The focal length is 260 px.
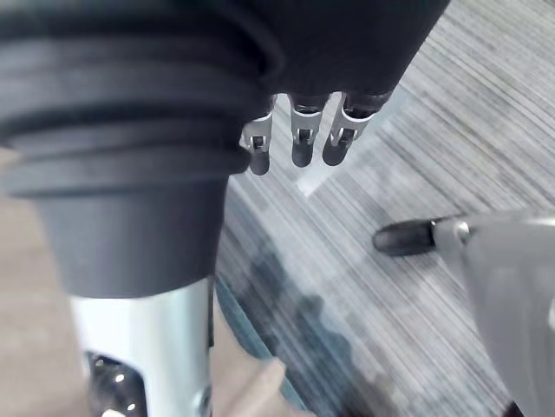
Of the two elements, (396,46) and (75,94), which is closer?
(75,94)

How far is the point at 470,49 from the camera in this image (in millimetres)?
512

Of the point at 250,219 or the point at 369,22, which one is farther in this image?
the point at 250,219

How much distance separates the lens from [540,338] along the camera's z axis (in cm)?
15.3

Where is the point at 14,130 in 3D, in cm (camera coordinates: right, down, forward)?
(-3.9, -1.3, 4.0)

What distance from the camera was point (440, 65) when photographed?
531mm

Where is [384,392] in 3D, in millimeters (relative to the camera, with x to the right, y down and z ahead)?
(236, 361, 536)

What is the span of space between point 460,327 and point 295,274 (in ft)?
1.106

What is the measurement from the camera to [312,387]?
59.5cm

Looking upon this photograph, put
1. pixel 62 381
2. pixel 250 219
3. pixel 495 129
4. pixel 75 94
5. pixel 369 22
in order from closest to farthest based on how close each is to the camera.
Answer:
pixel 75 94 → pixel 369 22 → pixel 62 381 → pixel 495 129 → pixel 250 219

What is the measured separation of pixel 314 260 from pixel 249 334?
0.835 feet

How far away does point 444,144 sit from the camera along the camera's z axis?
0.520m

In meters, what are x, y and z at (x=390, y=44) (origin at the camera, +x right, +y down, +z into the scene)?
(0.034, -0.049, 0.075)

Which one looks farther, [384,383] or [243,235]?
[243,235]

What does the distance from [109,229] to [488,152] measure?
0.638m

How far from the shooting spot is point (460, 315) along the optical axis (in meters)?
0.496

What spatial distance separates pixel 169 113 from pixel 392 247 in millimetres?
556

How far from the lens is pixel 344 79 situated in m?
0.087

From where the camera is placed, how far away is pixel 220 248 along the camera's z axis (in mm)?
718

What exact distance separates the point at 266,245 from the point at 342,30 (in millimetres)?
608

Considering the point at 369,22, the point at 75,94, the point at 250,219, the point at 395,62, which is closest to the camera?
the point at 75,94

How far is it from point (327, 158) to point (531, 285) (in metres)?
0.158

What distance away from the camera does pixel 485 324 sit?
21.2cm
